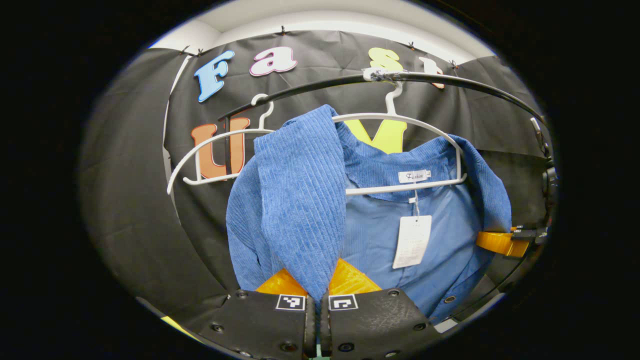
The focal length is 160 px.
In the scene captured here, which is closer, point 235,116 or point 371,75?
point 371,75

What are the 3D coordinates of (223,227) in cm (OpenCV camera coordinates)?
(-45.2, 23.1, 63.1)

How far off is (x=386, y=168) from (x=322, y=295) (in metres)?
0.15

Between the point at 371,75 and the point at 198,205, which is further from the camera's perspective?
the point at 198,205

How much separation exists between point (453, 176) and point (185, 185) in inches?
34.43

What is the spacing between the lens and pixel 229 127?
1.219ft

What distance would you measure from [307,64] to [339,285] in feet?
2.58

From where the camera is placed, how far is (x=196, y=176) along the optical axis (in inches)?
21.18

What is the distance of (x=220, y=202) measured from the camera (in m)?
0.59

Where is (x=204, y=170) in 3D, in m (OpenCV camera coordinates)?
(-0.486, -0.064, 0.544)

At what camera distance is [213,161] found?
548 millimetres

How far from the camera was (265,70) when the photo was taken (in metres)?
0.49

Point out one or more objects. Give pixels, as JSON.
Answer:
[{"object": "paper tag", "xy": [412, 241]}, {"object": "black rail", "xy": [450, 82]}, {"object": "blue corduroy shirt", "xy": [300, 200]}, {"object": "white hanger", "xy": [400, 187]}]

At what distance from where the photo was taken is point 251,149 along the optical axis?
0.59 metres

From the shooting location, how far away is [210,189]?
0.57 meters

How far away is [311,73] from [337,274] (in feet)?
2.44

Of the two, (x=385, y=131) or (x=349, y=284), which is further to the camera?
(x=385, y=131)

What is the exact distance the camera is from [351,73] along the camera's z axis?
540mm
